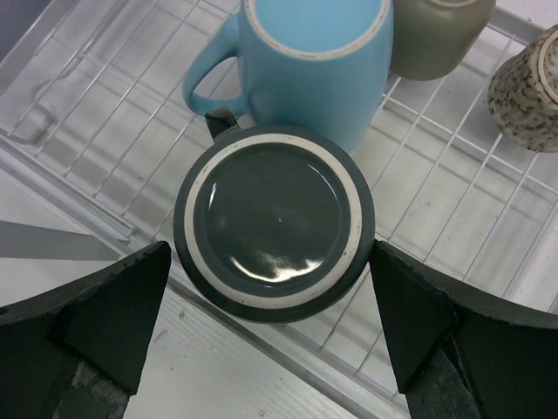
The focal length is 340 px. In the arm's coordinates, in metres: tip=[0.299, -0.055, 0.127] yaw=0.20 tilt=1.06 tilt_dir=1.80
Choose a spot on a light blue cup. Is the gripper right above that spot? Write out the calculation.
Light blue cup: pixel (315, 57)
Going straight down, the gripper lands at: (265, 268)
Gap right in the image ≈ 0.021 m
Gap up in the image ≈ 0.076 m
Image right, in the arm's axes = (cos(yaw), sin(yaw)) = (cos(0.20), sin(0.20)) = (0.980, 0.199)
Image up, in the arm's axes = (-sin(yaw), cos(yaw)) = (-0.199, 0.980)
Move = gap right · image right + gap up · image up = 0.021 · (0.980, 0.199) + 0.076 · (-0.199, 0.980) = (0.005, 0.079) m
Goal = tip + move = (0.299, -0.055) + (0.005, 0.079) = (0.304, 0.024) m
Distance to move = √(0.005² + 0.079²) = 0.079 m
Lined up (within 0.02 m)? 0.079 ≥ 0.02, so no
